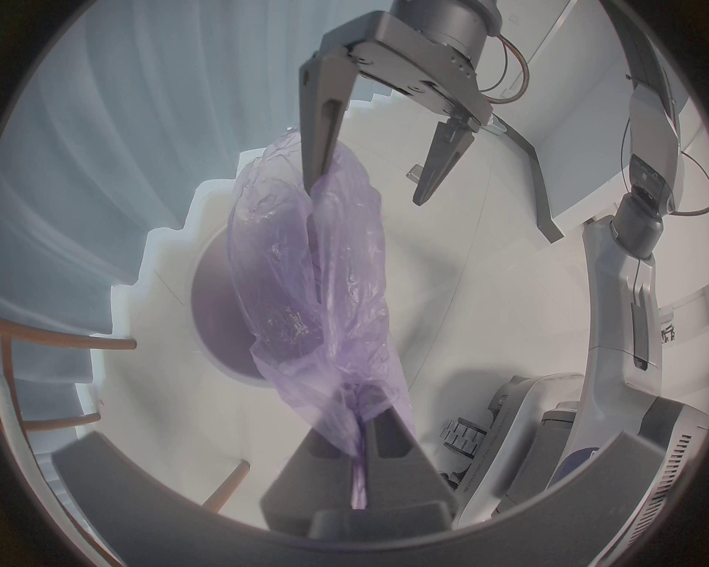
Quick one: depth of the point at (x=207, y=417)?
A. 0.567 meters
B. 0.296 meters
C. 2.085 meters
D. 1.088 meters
B. 0.296 meters

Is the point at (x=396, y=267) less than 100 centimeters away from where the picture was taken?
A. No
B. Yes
B. Yes

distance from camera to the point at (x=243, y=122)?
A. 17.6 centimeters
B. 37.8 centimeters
B. 37.8 centimeters

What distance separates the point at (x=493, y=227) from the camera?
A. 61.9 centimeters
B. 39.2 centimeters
A. 61.9 centimeters

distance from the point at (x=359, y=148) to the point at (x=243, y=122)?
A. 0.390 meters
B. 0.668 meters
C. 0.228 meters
A. 0.390 meters

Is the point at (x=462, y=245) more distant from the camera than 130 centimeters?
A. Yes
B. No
B. No

